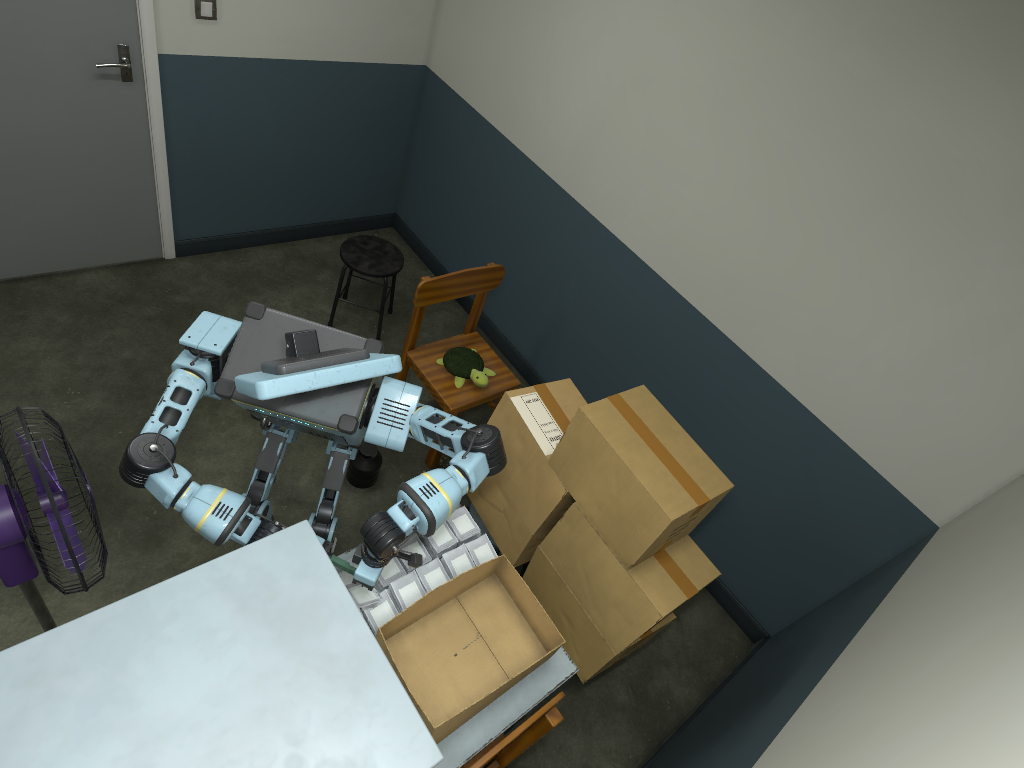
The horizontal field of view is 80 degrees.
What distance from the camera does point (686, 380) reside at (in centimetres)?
265.1

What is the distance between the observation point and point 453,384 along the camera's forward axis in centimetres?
264.9

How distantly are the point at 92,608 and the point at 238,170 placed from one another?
2.148 metres

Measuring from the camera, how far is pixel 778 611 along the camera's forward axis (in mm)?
2627

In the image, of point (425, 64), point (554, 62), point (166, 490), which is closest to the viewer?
point (166, 490)

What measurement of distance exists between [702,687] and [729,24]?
2.529m

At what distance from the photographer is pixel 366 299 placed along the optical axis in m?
3.515

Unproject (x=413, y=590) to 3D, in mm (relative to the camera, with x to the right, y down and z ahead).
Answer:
(-255, 534, 1586)

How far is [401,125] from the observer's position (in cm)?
356.0

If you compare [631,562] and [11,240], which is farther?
[11,240]

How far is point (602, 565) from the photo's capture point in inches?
68.24

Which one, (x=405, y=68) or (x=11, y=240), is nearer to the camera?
(x=11, y=240)

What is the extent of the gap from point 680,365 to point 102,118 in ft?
8.817

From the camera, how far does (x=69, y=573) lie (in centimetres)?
210.6

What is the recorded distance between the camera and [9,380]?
8.246ft

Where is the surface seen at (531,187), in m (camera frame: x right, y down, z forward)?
(0.096, -0.970, 3.029)

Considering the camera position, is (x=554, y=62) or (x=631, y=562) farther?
(x=554, y=62)

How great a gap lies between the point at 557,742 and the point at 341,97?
3.149 metres

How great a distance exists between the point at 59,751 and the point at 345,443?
121.9 cm

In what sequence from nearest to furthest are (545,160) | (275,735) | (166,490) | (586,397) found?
(275,735) → (166,490) → (545,160) → (586,397)

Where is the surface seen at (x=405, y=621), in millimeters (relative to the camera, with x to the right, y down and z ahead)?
(-269, 599, 1546)

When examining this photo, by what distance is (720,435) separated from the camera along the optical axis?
259.9 cm

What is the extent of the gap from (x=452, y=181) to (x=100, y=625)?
122.64 inches
